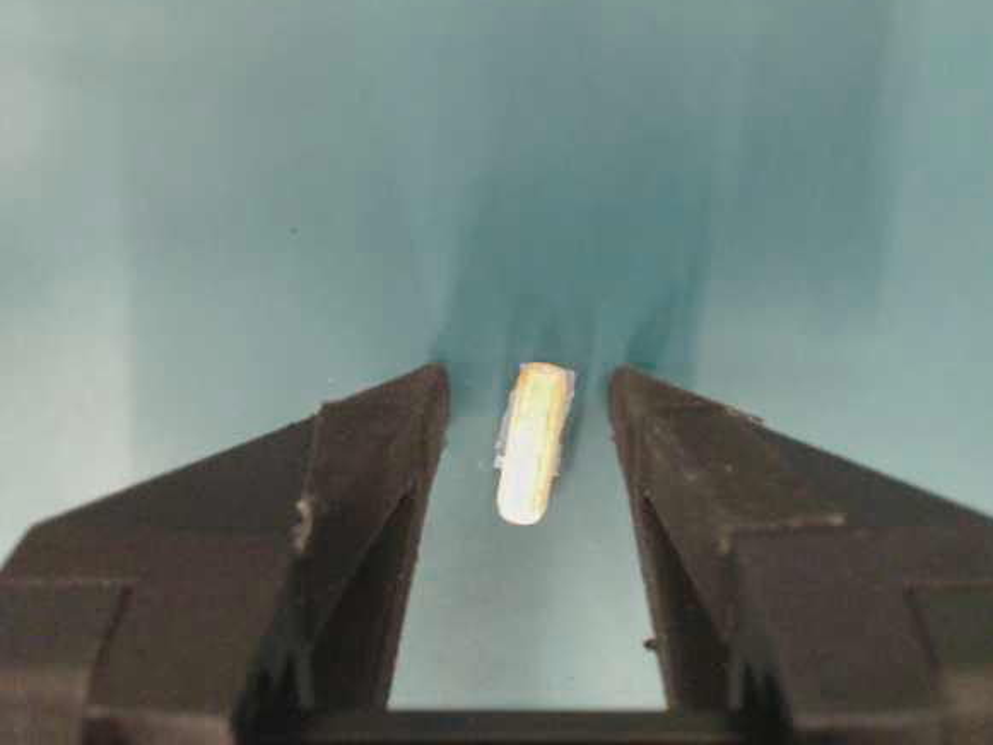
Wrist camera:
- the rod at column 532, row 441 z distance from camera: 16.2cm
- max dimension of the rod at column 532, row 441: 2.5cm
